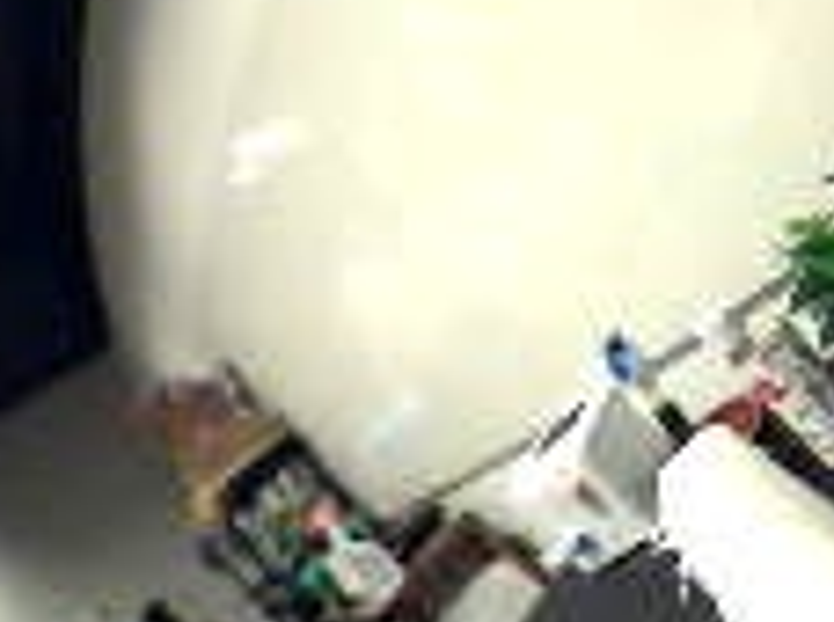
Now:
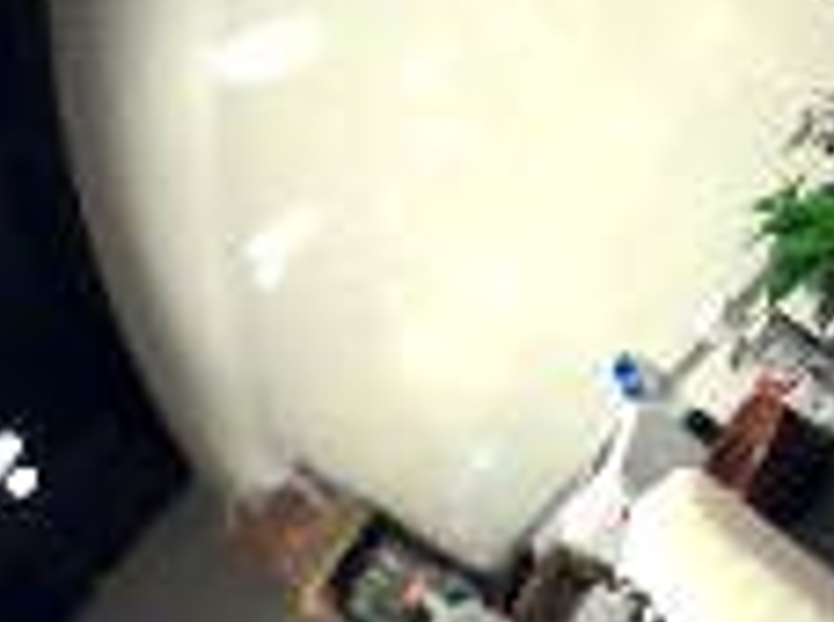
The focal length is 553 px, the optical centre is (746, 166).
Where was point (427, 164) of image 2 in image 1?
[467, 108]
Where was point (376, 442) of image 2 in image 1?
[310, 365]
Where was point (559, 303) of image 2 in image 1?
[554, 274]
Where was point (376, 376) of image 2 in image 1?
[340, 298]
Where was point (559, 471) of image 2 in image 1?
[495, 439]
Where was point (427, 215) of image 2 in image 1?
[450, 156]
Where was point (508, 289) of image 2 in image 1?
[507, 247]
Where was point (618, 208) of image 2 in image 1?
[641, 198]
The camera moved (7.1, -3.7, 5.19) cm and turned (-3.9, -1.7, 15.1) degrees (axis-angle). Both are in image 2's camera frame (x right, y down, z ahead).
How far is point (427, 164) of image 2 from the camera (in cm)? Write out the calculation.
Same point in image 1: (467, 108)
Lens distortion: too large to triangulate
Depth by eye: about 95.4 cm
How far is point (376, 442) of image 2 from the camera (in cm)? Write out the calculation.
Same point in image 1: (310, 365)
Lens distortion: too large to triangulate
Depth by eye: about 146.7 cm
